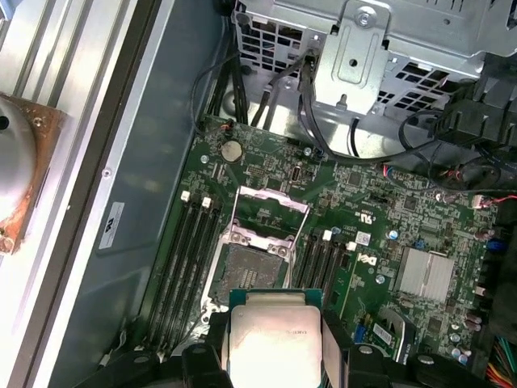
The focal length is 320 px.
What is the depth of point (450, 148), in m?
0.308
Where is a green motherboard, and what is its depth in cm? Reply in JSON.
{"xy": [368, 236], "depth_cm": 30.7}
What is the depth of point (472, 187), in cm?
31.0
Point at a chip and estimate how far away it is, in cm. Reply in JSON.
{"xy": [354, 178], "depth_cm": 31.2}
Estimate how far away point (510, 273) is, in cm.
27.2
